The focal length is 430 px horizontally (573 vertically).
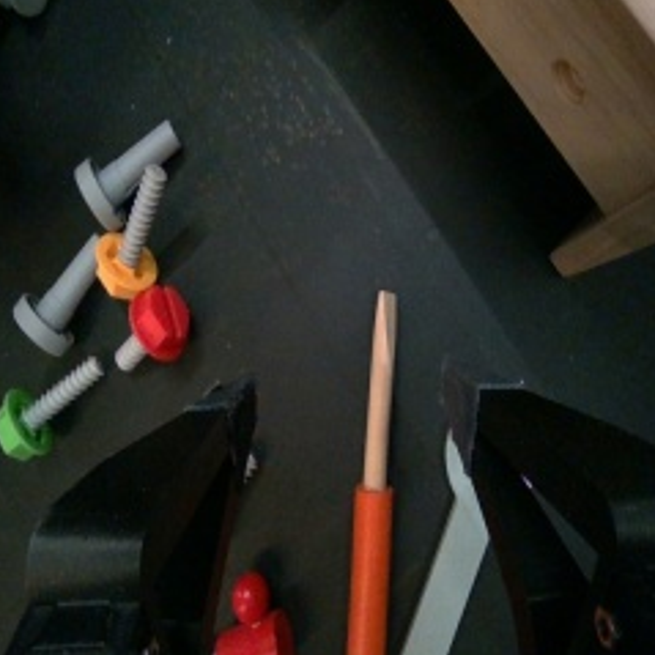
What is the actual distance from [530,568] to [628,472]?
3.7 cm

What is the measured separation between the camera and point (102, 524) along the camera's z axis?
0.072m

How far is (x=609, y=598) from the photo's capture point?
0.231 ft

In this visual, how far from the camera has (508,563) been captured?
10.6 cm

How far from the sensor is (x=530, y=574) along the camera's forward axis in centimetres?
10.2

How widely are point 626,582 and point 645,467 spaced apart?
1.7cm

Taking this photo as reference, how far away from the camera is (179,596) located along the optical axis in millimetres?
103

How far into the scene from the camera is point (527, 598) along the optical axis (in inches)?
3.90

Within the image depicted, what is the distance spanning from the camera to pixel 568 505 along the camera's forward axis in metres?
0.080

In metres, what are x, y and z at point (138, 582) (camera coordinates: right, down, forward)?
(-0.031, 0.031, 0.070)

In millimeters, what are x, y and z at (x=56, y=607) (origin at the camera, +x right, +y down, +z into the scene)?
(-45, 35, 71)

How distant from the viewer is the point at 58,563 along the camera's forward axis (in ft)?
0.231

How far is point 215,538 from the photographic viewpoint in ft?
0.363

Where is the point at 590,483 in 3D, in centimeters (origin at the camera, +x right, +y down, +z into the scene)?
(4.6, 2.0, 7.4)
